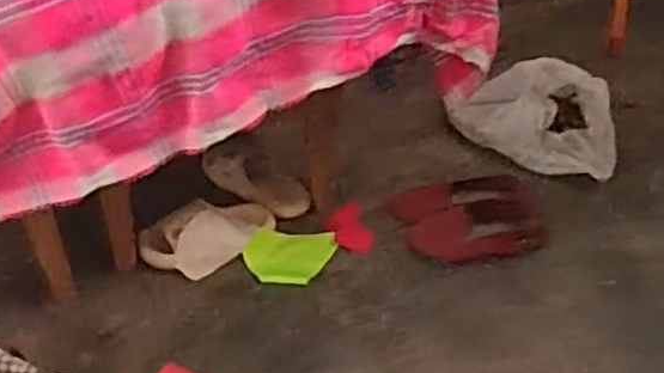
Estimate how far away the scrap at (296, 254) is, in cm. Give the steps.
Edges: (241, 252), (334, 256)
Real size ≈ 16.0 cm
Size in pixels = √((334 - 241)² + (256 - 252)²) = 93 px
Focal length ≈ 830 px
Distance = focal length · real size / size in pixels = 830 · 16.0 / 93 = 142.8 cm
